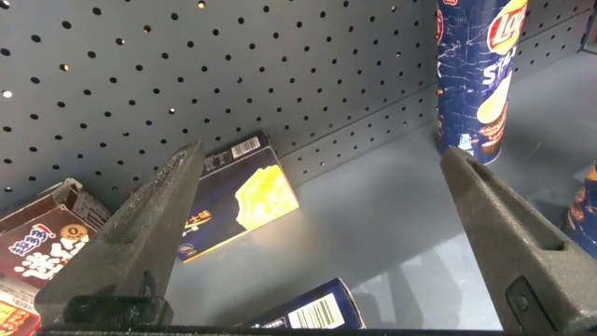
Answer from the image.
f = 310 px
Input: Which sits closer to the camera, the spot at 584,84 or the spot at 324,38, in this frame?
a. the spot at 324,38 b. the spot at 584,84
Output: a
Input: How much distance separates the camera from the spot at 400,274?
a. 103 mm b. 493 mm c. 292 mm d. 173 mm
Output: c
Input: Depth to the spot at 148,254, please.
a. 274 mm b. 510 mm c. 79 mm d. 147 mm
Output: c
